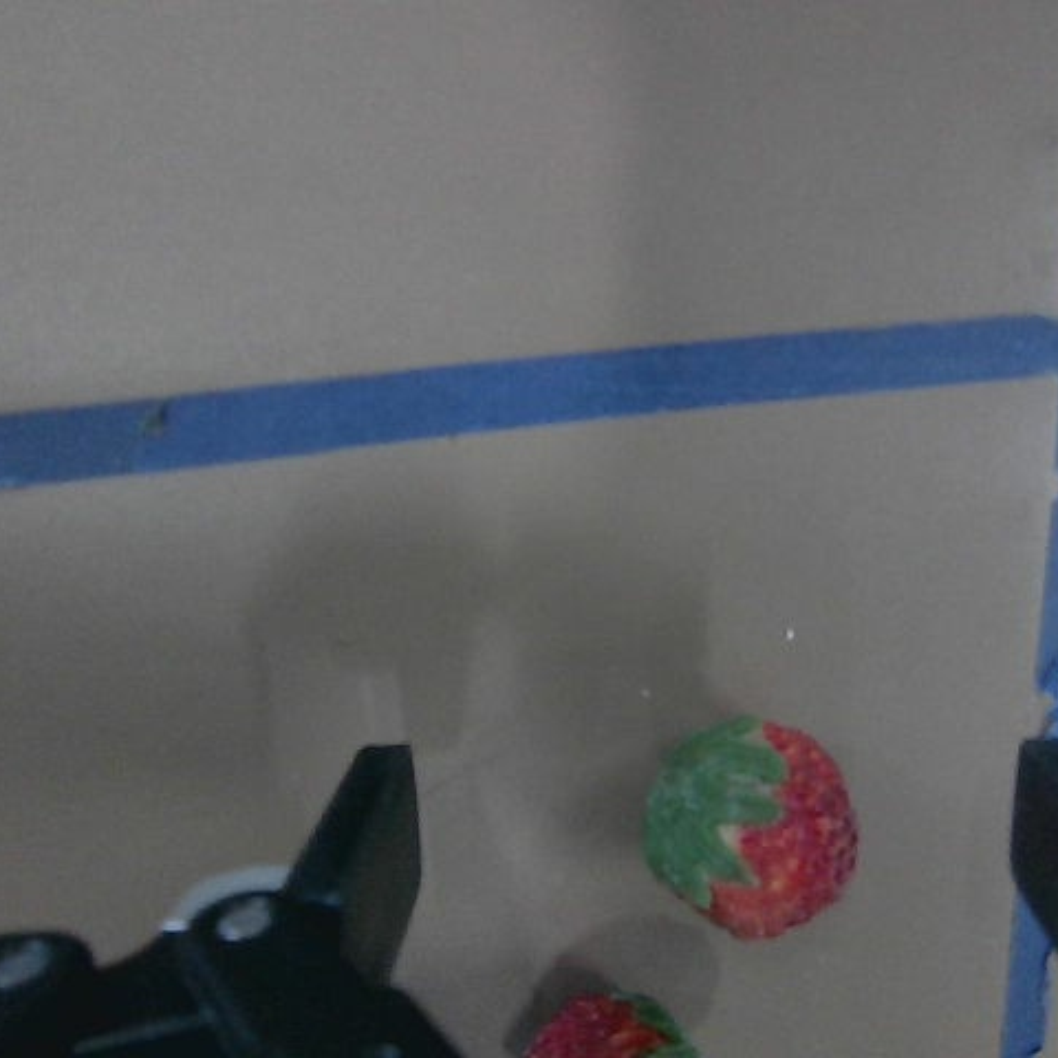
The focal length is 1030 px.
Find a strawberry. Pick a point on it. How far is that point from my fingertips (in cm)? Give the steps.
Where the fingertips would meet: at (713, 775), depth ≈ 15.9 cm
Strawberry: at (750, 821), depth ≈ 14.8 cm
Ahead = object depth − fingertip depth = 14.8 − 15.9 = -1.1 cm
Right of the fingertips ≈ 0.4 cm
Down from the fingertips ≈ 0.4 cm
Straight-line distance = √(ahead² + right² + down²) = √((-1.1)² + 0.4² + 0.4²) = 1.2 cm
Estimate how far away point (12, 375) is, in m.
0.128
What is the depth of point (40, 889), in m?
0.151
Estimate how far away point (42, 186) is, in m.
0.122
